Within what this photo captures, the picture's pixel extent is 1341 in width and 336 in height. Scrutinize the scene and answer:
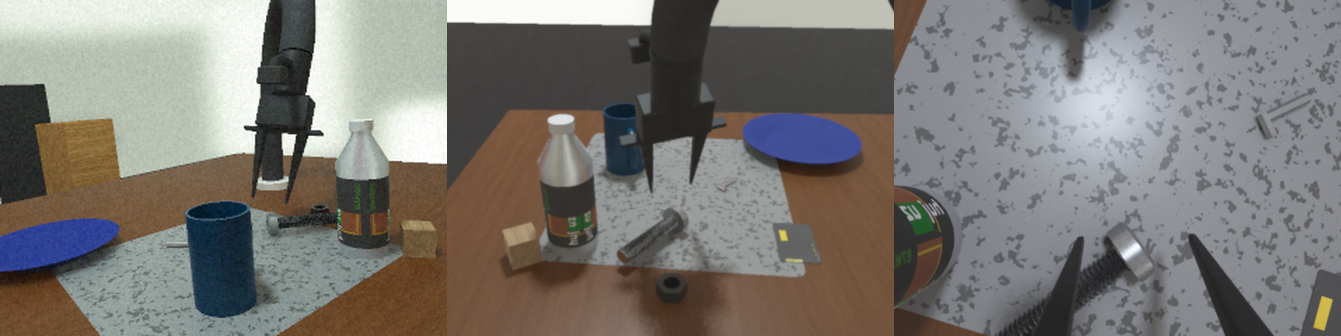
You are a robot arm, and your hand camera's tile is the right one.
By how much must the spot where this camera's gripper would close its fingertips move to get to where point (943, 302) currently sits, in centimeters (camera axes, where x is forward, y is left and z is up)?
(4.6, 12.2, -5.1)

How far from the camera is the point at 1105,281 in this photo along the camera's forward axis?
0.209 m

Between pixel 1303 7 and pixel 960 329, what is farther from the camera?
pixel 1303 7

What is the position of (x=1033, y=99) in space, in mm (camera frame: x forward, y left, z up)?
(233, 58, 47)

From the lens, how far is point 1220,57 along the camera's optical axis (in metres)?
0.250

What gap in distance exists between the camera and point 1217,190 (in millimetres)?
244

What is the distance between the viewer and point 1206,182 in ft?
0.798

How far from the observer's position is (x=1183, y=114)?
0.244 m

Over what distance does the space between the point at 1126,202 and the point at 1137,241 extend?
4.2cm

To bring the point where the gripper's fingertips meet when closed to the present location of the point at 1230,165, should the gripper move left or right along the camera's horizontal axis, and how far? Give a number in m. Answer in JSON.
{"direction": "right", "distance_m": 0.073}

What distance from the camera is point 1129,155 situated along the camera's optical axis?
238 millimetres

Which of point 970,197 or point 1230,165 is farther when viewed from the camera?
point 1230,165

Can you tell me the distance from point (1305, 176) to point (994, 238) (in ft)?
0.744

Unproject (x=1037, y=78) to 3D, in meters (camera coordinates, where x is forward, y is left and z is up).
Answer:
(0.234, 0.055, 0.062)

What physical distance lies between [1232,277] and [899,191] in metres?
0.217

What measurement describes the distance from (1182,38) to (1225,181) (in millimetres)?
109

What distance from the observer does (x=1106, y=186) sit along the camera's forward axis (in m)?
0.235

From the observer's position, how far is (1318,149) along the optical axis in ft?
0.834

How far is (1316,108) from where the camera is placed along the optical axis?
25.6cm

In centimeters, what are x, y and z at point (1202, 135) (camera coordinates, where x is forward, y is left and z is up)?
(24.5, -6.2, 2.3)

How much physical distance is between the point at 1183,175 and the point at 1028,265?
0.123m

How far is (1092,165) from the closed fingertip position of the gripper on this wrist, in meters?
0.078

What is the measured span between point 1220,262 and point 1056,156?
0.451 feet

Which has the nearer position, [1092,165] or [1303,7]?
[1092,165]

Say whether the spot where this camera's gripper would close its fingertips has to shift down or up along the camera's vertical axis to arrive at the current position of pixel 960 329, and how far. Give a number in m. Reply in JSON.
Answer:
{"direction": "down", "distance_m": 0.069}
